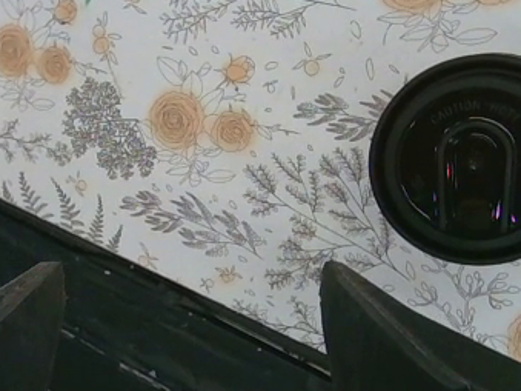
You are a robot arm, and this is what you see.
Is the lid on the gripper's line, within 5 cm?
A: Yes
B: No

B

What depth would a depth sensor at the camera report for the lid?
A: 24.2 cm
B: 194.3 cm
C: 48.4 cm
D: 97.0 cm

A

